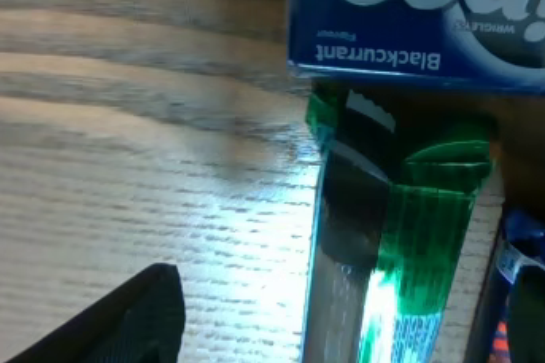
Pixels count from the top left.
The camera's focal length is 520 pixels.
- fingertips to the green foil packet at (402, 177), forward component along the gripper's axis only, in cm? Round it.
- Around 1 centimeter to go.
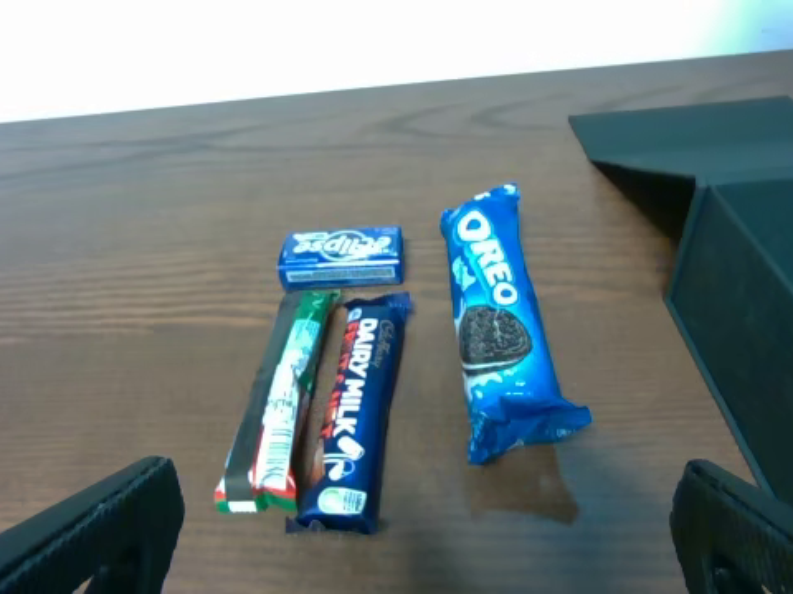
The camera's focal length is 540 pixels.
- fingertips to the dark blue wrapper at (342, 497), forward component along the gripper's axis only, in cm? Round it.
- Around 9 centimeters to go.
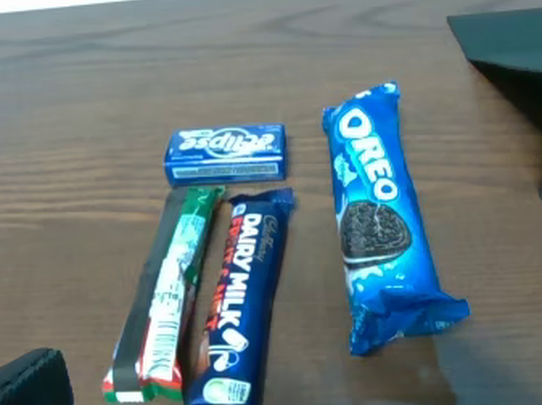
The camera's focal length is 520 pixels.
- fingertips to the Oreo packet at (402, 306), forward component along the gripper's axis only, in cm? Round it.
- Around 11 centimeters to go.
